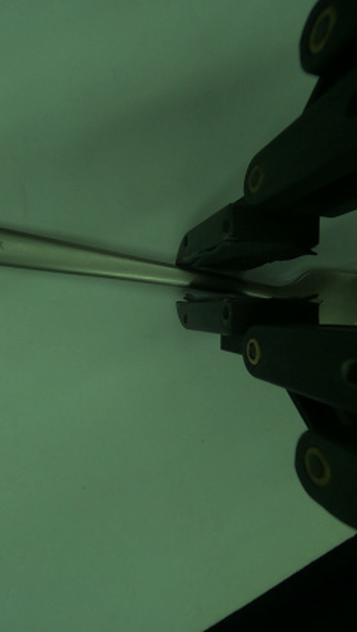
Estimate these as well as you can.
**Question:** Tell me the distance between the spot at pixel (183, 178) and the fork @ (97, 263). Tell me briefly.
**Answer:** Roughly 39 millimeters in a straight line.

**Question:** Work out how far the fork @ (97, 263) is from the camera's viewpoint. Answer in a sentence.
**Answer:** The camera is 99 millimeters from the fork @ (97, 263).

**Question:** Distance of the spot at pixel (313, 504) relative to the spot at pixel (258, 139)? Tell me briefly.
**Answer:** Estimated: 126 millimeters.

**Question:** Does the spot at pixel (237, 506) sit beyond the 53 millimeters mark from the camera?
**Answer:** yep

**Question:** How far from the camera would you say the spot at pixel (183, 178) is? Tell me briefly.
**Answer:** 104 millimeters from the camera.

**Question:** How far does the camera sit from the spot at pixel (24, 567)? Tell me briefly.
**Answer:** Estimated at 104 millimeters.

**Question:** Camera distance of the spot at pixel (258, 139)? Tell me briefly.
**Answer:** Estimated at 105 millimeters.

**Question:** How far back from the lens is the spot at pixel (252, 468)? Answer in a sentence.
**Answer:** It's roughly 110 millimeters from the lens.

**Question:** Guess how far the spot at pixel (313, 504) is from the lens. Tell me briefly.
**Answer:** Roughly 112 millimeters.

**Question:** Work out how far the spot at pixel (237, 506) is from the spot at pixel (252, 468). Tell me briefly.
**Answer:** Approximately 14 millimeters.

